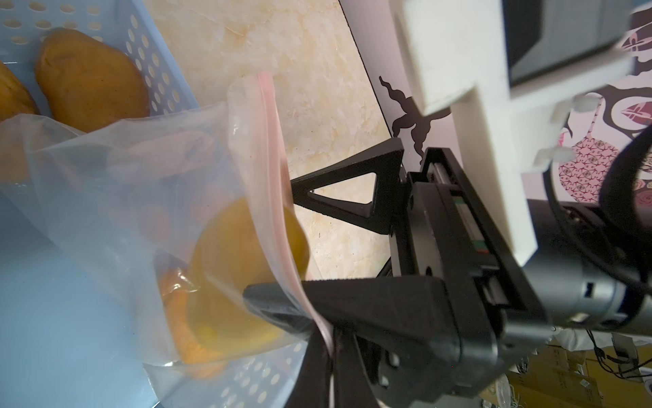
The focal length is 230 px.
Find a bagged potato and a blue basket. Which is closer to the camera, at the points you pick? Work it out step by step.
Bagged potato: at (89, 78), depth: about 16.4 cm
Blue basket: at (116, 21), depth: about 18.7 cm
Comparison: 16.4 < 18.7
Answer: bagged potato
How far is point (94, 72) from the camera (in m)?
0.167
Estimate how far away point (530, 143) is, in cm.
7.4
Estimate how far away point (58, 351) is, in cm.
16.4
